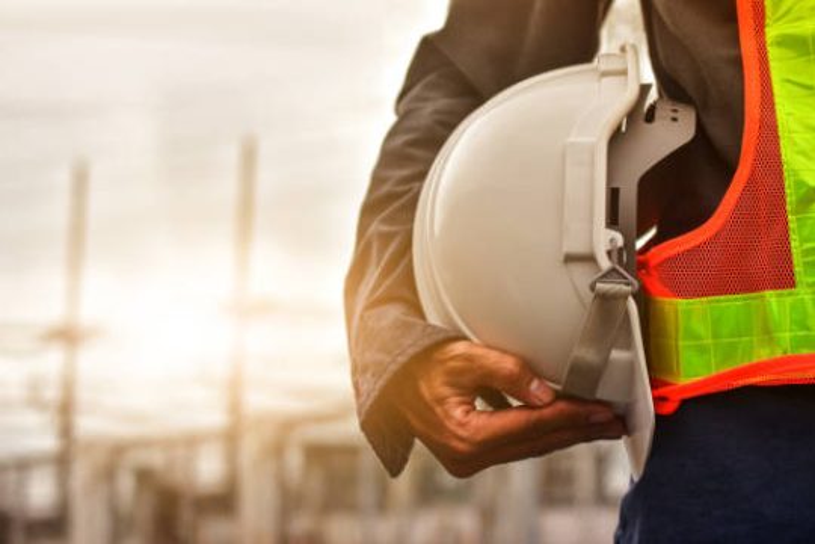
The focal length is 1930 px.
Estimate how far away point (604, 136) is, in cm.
123.5
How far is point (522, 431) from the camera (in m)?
1.25
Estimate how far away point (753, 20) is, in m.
1.21
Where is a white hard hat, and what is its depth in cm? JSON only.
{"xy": [550, 230], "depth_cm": 126.4}
